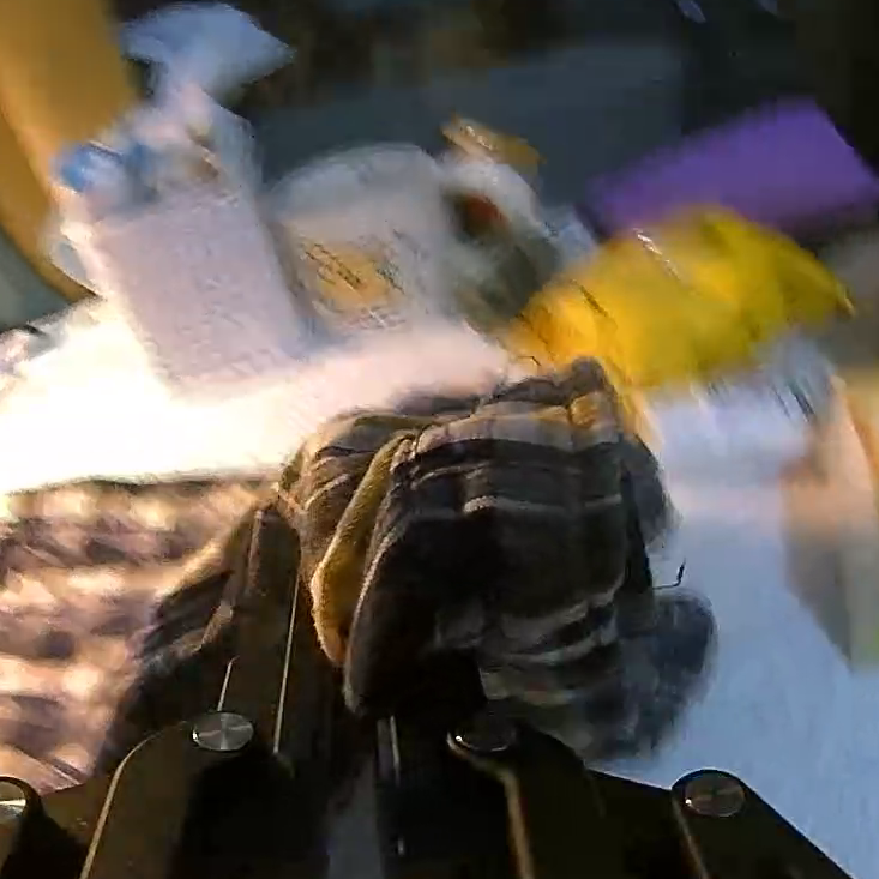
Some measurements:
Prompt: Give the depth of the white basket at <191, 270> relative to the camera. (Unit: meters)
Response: 0.373 meters

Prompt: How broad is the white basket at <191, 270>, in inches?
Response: 3.5 inches

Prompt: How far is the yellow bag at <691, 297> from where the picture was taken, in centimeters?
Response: 27.3 centimeters

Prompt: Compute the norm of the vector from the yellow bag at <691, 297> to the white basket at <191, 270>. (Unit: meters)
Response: 0.241 meters

